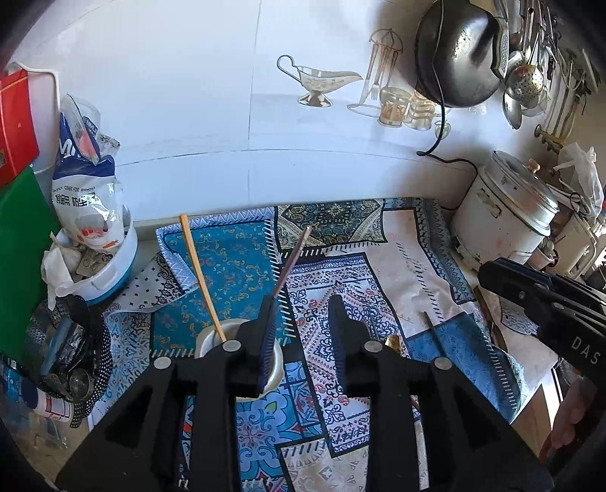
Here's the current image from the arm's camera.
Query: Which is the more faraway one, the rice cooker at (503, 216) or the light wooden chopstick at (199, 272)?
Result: rice cooker
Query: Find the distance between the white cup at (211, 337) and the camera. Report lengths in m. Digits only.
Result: 0.224
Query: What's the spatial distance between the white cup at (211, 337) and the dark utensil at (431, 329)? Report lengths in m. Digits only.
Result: 0.366
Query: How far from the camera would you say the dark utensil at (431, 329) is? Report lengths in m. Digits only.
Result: 0.361
